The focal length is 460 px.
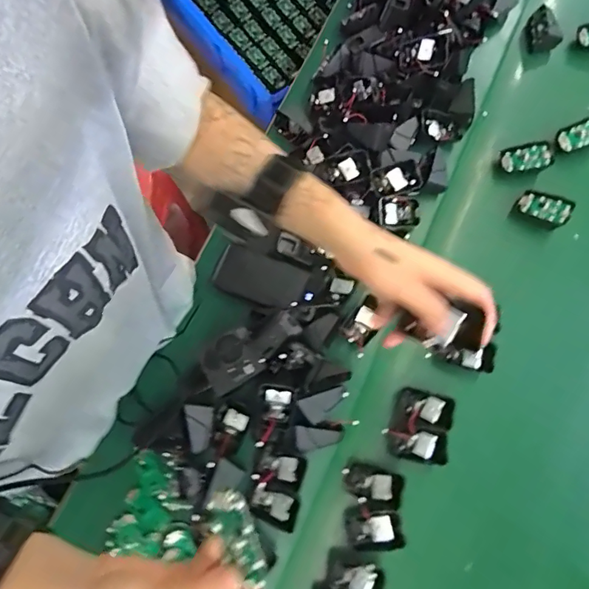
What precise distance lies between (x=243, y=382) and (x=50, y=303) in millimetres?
370

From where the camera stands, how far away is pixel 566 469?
0.656 metres

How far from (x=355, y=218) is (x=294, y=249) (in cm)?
27.9

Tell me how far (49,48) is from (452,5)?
69.3 centimetres

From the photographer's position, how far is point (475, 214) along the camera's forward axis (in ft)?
2.467

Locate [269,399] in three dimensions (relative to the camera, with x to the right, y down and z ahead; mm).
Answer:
(-34, 133, 590)

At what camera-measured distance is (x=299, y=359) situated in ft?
1.945

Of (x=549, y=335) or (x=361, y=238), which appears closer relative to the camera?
(x=361, y=238)

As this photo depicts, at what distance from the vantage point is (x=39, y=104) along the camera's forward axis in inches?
8.68

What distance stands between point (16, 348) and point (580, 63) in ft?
3.081

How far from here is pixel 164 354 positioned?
2.071 ft

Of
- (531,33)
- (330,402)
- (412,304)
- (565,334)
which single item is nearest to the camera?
(412,304)

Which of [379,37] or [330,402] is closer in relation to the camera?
[330,402]

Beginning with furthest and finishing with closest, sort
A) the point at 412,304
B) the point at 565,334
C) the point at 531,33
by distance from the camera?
the point at 531,33 → the point at 565,334 → the point at 412,304

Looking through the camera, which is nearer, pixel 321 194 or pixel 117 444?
pixel 321 194

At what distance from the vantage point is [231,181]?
41.7 cm

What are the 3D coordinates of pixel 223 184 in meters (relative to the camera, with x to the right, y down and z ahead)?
(-0.067, -0.103, 0.421)

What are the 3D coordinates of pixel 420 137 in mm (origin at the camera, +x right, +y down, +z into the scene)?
(191, -241, 712)

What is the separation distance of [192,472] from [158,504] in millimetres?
94

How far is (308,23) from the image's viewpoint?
1110 millimetres

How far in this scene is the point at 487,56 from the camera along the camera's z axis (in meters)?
0.811

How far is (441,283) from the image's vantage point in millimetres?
394

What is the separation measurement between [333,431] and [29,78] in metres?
0.507
